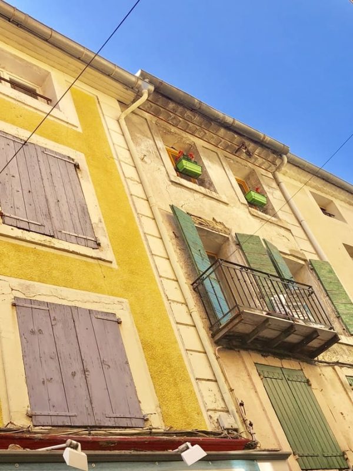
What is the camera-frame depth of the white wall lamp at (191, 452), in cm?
468.4
